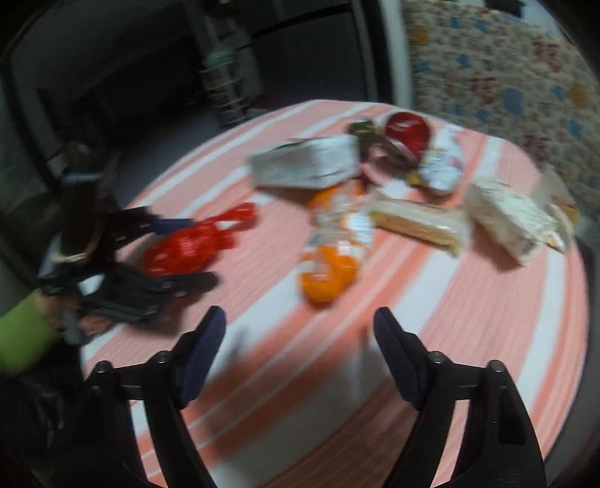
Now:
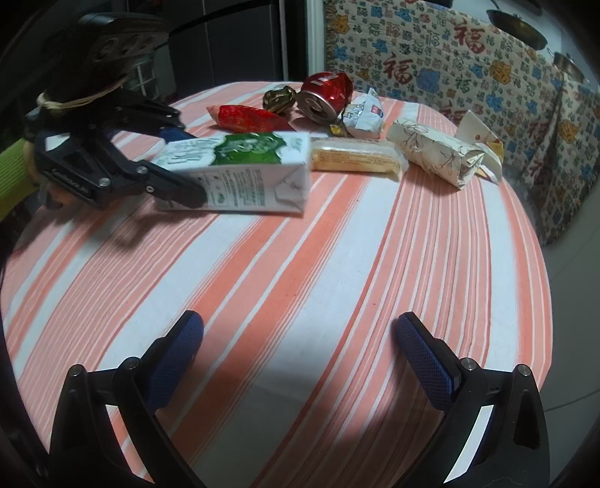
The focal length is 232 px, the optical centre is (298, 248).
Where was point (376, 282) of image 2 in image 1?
hidden
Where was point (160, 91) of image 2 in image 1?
[249, 90]
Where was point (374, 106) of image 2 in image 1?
[453, 157]
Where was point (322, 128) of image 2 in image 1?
[402, 173]
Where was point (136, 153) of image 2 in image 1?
[219, 176]
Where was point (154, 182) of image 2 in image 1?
moved
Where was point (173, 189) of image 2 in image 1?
moved
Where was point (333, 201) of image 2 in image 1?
[394, 272]
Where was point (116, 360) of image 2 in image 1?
hidden
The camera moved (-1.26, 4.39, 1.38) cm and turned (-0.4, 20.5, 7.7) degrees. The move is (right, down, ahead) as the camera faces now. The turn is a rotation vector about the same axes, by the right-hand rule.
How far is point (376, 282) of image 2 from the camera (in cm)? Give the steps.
Same point in image 1: hidden, so can't triangulate
Estimated depth ≈ 12.2 cm
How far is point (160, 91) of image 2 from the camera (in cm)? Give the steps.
Same point in image 1: (249, 90)
Lens distortion: too large to triangulate
Estimated depth ≈ 144.1 cm
